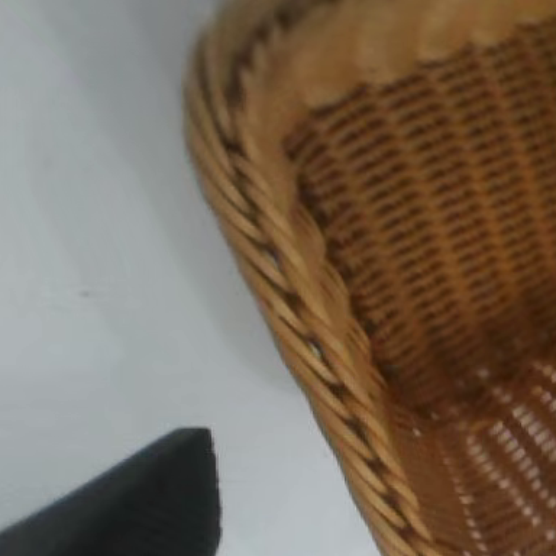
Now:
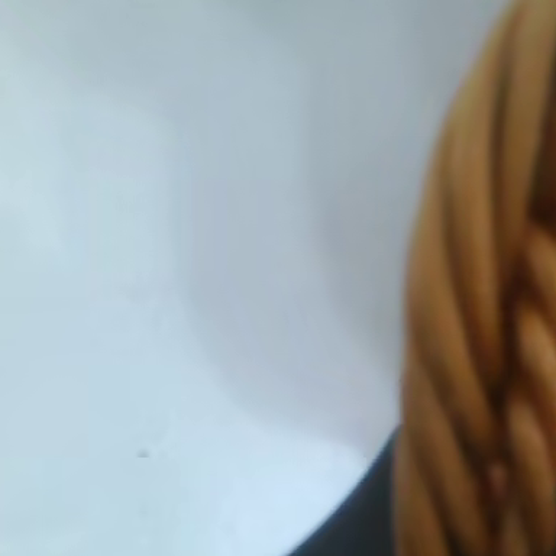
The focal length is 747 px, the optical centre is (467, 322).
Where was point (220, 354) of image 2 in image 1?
[136, 205]
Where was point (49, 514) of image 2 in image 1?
[27, 351]
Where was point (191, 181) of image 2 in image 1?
[87, 70]
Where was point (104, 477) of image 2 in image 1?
[65, 315]
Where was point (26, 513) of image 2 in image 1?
[9, 352]
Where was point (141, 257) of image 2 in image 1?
[60, 133]
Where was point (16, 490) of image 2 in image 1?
out of view
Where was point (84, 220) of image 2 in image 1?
[12, 108]
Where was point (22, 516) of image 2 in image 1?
[6, 355]
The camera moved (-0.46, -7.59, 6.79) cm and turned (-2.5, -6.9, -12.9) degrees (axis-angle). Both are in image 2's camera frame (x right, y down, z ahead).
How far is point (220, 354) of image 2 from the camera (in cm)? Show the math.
In image 1: (136, 205)
Lens distortion: small
With the camera's turn undone = (136, 205) rotated by (2.5, 6.9, 12.9) degrees = (272, 118)
Disparity in y = 118 − 354 = -236 px
Pixels from centre = 118 − 322 = -204 px
Depth = (focal length × move down − pixels from centre × move ahead) / disparity = (747 × (-7.59) − (-204) × 6.79) / (-236) = (-5669.73 − (-1385.16)) / (-236) = -4284.57 / (-236) = 18.2 cm
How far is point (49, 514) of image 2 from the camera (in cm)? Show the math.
In image 1: (27, 351)
Lens distortion: small
With the camera's turn undone = (27, 351) rotated by (2.5, 6.9, 12.9) degrees = (147, 234)
Disparity in y = 234 − 514 = -280 px
Pixels from centre = 234 − 322 = -88 px
Depth = (focal length × move down − pixels from centre × move ahead) / disparity = (747 × (-7.59) − (-88) × 6.79) / (-280) = (-5669.73 − (-597.52)) / (-280) = -5072.21 / (-280) = 18.1 cm
